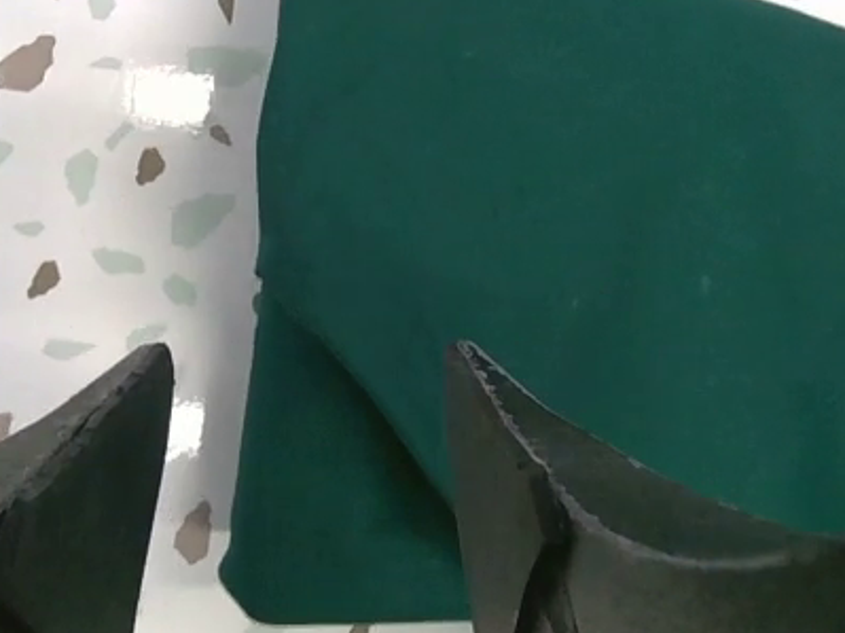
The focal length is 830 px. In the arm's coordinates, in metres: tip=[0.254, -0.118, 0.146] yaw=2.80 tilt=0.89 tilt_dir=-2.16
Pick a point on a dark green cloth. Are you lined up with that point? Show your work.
Dark green cloth: at (718, 219)
Going straight down, the gripper lands at: (209, 293)
Offset right in the picture ≈ 0.143 m
Offset up in the picture ≈ 0.024 m
Picture right, in the arm's axes = (cos(yaw), sin(yaw)) = (cos(2.80), sin(2.80)) = (-0.942, 0.335)
Picture up, in the arm's axes = (-sin(yaw), cos(yaw)) = (-0.335, -0.942)
Move = offset right × picture right + offset up × picture up = 0.143 × (-0.942, 0.335) + 0.024 × (-0.335, -0.942) = (-0.143, 0.025) m
Goal = tip + move = (0.254, -0.118) + (-0.143, 0.025) = (0.111, -0.093) m
Distance to move = √((-0.143)² + 0.025²) = 0.145 m
Lined up (within 0.02 m)? 0.145 ≥ 0.02, so no
